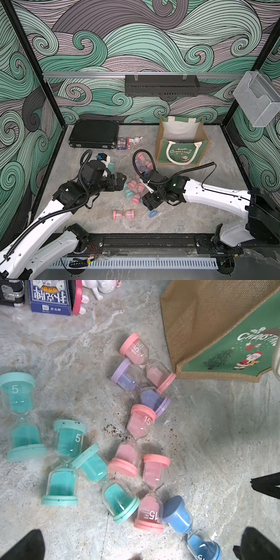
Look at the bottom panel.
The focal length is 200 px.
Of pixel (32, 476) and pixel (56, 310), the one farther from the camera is pixel (56, 310).
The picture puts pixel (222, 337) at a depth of 0.308 m.
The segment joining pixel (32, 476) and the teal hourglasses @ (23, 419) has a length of 0.072 m.
